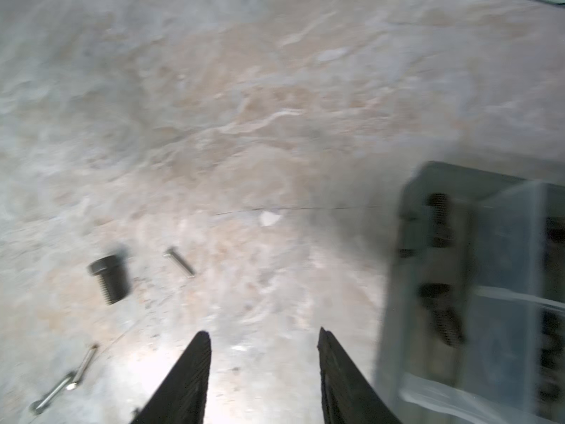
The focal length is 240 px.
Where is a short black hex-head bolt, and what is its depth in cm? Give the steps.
Position in the image: (107, 267)
Opposite edges: (101, 258), (123, 298)
Size in pixels = √((123 - 101)² + (298 - 258)²) = 46 px
Physical size ≈ 4.2 cm
Distance from the camera = focal length · physical size / size in pixels = 240 · 4.2 / 46 = 21.9 cm
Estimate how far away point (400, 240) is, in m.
0.21
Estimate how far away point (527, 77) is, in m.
0.23
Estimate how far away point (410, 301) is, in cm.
20.0
